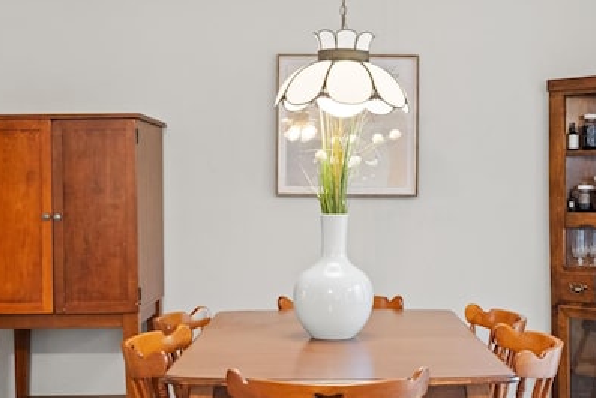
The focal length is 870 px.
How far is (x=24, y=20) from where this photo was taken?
4800mm

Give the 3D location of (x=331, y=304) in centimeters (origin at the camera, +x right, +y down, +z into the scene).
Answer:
(11, 36, 296)

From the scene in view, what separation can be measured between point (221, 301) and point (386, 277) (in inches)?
35.9

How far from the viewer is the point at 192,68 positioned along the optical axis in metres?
4.77

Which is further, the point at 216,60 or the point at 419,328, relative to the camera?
the point at 216,60

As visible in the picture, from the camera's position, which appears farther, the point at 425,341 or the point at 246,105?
the point at 246,105

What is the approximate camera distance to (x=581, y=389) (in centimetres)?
440

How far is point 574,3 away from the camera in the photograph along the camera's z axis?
4695mm

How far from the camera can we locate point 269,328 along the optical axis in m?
3.36

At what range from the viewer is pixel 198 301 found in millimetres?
4767

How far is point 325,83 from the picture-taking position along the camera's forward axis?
2.85 meters

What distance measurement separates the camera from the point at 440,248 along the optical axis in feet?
15.5

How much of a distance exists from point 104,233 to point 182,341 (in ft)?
4.19

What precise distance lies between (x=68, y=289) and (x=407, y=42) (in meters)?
2.19

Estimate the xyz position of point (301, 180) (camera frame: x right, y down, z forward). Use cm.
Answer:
(2, -10, 471)

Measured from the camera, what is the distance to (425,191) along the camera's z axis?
4720mm

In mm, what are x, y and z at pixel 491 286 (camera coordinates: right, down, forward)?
(1059, 476, 4704)

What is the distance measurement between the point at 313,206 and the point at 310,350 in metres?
1.94

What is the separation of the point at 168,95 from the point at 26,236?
3.65 feet

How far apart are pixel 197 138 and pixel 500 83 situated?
66.0 inches

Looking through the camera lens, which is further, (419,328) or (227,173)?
(227,173)
